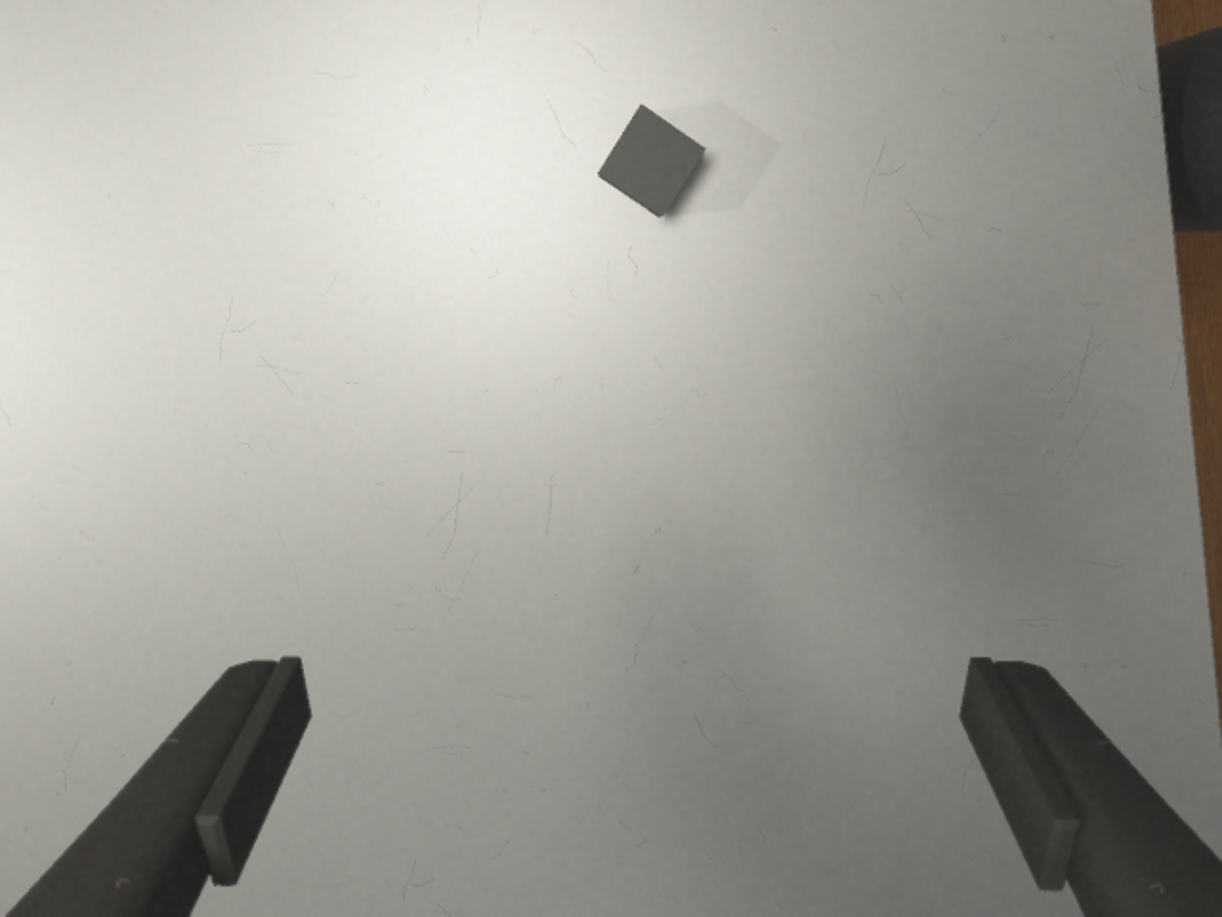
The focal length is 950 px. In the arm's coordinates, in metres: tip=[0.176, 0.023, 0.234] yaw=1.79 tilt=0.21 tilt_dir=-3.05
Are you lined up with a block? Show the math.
Block: pixel (652, 161)
Where the gripper would land: (611, 340)
Error right in the picture ≈ 0.015 m
Error up in the picture ≈ 0.069 m
Picture right, in the arm's axes = (cos(yaw), sin(yaw)) = (cos(1.79), sin(1.79)) = (-0.217, 0.976)
Picture up, in the arm's axes = (-sin(yaw), cos(yaw)) = (-0.976, -0.217)
Move = error right × picture right + error up × picture up = 0.015 × (-0.217, 0.976) + 0.069 × (-0.976, -0.217) = (-0.071, 0.000) m
Target = tip + move = (0.176, 0.023) + (-0.071, 0.000) = (0.105, 0.023) m
Distance to move = √((-0.071)² + 0.000²) = 0.071 m
Lined up (within 0.02 m)? 0.071 ≥ 0.02, so no
